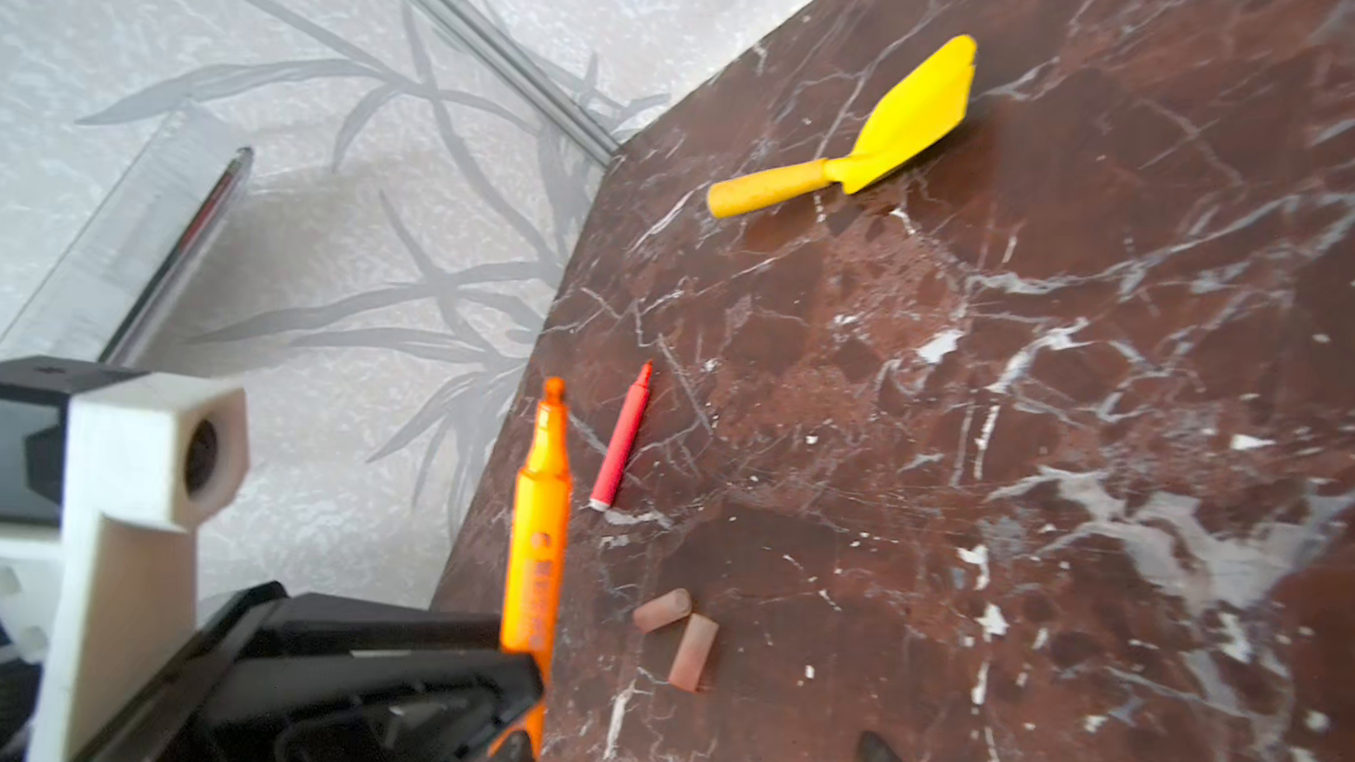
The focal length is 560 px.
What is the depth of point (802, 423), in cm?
32.1
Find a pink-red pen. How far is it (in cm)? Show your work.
Position in the image: (603, 493)
Edges: (597, 510), (650, 362)
Span in pixels = √((650 − 597)² + (510 − 362)²) = 157 px
Actual span ≈ 12.1 cm
Depth = focal length × actual span ÷ span in pixels = 560 × 12.1 ÷ 157 = 43.2 cm
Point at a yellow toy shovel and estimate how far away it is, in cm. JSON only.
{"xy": [922, 109], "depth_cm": 32.7}
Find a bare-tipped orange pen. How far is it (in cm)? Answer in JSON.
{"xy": [543, 497], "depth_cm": 15.8}
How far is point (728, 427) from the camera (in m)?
0.369
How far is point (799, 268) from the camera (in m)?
0.379
